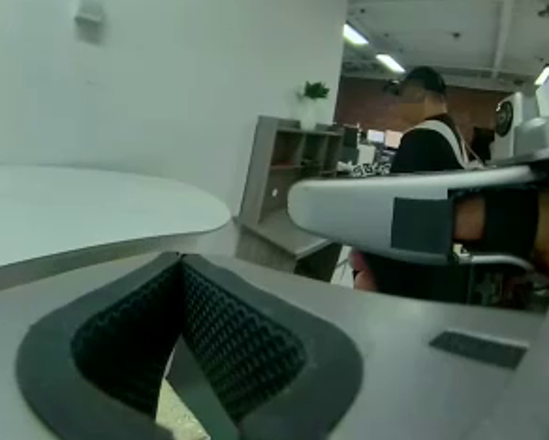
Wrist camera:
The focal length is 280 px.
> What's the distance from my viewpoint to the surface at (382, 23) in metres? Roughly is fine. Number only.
3.5
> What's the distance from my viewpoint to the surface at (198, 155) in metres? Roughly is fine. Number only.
1.2
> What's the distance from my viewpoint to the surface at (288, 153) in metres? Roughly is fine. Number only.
1.7
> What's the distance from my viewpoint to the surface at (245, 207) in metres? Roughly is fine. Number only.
1.6
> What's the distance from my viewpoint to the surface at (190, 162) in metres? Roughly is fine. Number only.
1.2
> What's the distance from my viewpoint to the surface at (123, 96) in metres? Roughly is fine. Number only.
0.8
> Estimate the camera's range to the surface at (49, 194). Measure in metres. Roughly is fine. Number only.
0.6
